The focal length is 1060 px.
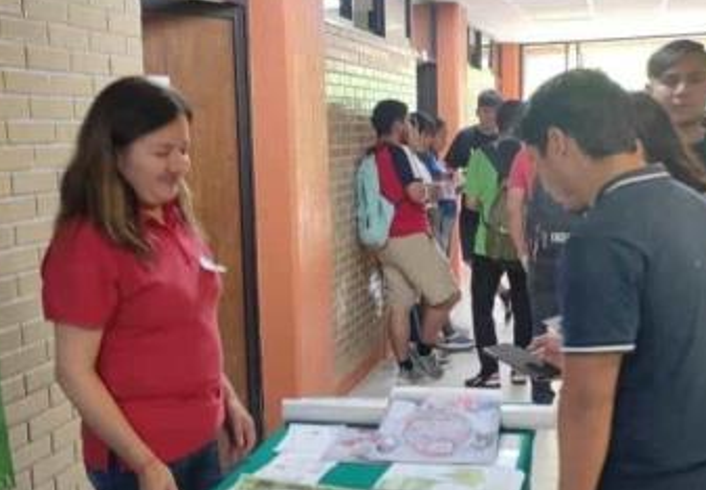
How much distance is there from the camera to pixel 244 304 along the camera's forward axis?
4815 millimetres

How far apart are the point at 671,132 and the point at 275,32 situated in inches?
107

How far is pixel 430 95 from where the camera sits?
10072 mm

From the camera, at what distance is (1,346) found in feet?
8.98

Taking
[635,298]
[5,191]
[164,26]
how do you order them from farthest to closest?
[164,26] > [5,191] > [635,298]

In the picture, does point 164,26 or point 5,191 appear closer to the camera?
point 5,191

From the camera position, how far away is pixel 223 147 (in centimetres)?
473

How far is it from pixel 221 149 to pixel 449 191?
314 cm

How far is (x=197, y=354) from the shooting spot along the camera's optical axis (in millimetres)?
2139

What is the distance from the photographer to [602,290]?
5.49 feet

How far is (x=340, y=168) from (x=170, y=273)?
408 centimetres

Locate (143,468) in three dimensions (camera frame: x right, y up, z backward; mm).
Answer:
(-393, -418, -1938)

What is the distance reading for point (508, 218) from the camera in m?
5.68

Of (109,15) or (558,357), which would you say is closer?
(558,357)

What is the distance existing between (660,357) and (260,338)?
10.9 ft

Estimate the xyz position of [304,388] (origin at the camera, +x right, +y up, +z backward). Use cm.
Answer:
(-23, -69, -507)

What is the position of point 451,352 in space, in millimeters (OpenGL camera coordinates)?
(655, -728, -7116)

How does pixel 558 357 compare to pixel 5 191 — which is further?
pixel 5 191

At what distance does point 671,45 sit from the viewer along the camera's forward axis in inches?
118

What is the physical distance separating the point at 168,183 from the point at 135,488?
0.61 meters

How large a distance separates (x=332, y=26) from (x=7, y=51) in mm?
3344

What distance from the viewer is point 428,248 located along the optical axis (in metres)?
6.27

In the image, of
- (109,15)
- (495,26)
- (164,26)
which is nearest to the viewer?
(109,15)
